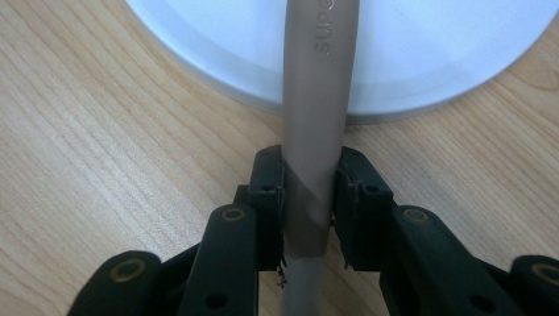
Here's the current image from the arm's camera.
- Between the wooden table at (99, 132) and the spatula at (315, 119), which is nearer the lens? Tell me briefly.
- The spatula is closer.
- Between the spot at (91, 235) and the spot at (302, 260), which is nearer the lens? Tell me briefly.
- The spot at (302, 260) is closer.
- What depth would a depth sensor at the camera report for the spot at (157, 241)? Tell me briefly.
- Close to 10.8 cm.
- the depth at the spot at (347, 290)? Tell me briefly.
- It's about 10.8 cm away.
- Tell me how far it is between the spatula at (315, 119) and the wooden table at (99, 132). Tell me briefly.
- It's about 8.9 cm.
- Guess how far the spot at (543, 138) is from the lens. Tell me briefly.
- That's 12.1 cm.
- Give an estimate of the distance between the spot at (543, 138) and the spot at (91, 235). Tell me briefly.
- It comes to 18.7 cm.
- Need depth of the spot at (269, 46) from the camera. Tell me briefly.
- About 11.1 cm from the camera.
